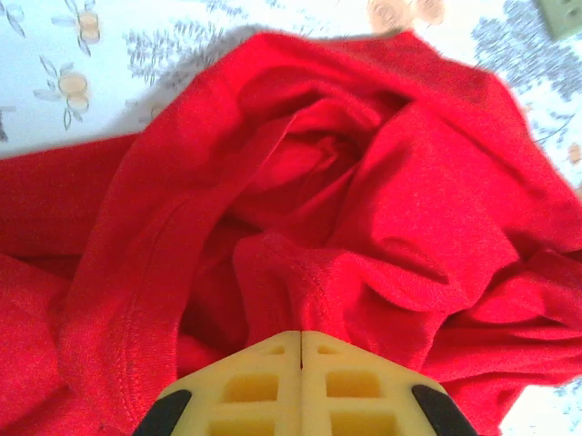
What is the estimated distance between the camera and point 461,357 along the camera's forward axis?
6.58 inches

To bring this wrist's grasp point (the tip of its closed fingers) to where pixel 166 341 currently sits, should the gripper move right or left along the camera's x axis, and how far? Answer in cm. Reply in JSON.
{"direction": "left", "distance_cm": 5.0}

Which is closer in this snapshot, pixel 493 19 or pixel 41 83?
pixel 41 83

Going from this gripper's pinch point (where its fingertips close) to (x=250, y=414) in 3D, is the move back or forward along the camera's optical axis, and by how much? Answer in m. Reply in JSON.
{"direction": "back", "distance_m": 0.036}

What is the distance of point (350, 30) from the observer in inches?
9.57

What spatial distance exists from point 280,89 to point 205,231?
87 mm

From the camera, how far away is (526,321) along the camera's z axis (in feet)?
0.585

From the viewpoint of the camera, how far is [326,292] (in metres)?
0.127

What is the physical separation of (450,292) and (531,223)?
9.2 centimetres

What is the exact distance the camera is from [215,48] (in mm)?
208

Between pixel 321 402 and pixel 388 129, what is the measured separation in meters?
0.142

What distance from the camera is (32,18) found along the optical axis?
0.176 metres

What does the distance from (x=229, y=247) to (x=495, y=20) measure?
0.978 feet

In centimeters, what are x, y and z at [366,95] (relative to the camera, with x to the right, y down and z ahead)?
(3.9, -6.7, 19.2)

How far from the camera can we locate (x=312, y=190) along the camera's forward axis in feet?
0.606

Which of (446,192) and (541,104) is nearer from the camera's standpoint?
(446,192)

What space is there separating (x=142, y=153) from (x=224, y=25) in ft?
0.331

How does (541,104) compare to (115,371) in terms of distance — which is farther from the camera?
(541,104)

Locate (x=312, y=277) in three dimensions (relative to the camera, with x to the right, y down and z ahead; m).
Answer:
(0.007, 0.021, 0.128)

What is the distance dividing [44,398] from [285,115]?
177mm

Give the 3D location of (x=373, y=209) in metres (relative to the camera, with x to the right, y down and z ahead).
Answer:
(0.035, -0.004, 0.159)

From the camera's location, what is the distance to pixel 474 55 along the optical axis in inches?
11.16

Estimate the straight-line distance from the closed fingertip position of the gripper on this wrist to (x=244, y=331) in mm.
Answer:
75

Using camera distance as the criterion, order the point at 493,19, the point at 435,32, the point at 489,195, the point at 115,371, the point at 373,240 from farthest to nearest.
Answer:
the point at 493,19
the point at 435,32
the point at 489,195
the point at 373,240
the point at 115,371

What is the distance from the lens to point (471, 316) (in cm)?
18.0

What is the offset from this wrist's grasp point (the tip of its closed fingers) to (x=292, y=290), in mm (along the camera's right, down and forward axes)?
(-2, -8, 35)

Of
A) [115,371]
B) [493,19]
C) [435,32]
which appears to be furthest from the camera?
[493,19]
